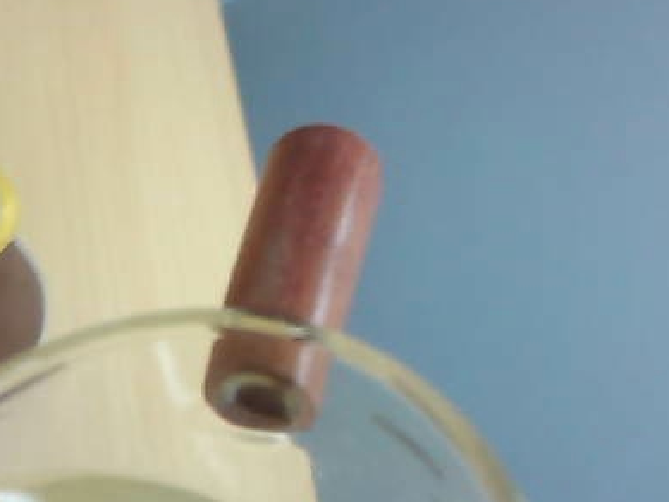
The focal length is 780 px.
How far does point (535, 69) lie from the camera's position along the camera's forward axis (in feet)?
5.923

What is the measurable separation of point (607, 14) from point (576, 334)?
0.714m

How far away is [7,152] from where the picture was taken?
481 mm

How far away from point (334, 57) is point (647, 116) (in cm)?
88.0

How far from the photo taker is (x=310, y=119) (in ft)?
7.071

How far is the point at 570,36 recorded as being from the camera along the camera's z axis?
5.837ft

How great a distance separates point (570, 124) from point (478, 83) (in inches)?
10.42

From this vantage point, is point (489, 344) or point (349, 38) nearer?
point (489, 344)

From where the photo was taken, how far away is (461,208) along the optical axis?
1811mm

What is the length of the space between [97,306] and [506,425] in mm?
1275

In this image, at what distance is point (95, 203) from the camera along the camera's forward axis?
0.535m

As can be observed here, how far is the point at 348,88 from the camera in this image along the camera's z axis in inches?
83.01

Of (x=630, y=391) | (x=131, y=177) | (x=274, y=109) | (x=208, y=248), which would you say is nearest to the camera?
(x=131, y=177)

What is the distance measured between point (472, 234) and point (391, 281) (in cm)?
22.4

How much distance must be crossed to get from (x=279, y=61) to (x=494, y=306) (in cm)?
103.9

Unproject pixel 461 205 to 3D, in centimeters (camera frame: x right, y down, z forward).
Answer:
(29.3, -10.6, 181.3)

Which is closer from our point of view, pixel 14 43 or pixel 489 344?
pixel 14 43

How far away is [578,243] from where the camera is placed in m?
1.638

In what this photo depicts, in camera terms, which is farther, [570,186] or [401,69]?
[401,69]

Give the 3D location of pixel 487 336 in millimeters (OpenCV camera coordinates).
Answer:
(327, 182, 1695)

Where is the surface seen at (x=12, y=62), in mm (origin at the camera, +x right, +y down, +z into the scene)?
(-218, -127, 520)

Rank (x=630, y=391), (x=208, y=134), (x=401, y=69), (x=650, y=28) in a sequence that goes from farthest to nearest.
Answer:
(x=401, y=69)
(x=650, y=28)
(x=630, y=391)
(x=208, y=134)

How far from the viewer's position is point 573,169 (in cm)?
168.6
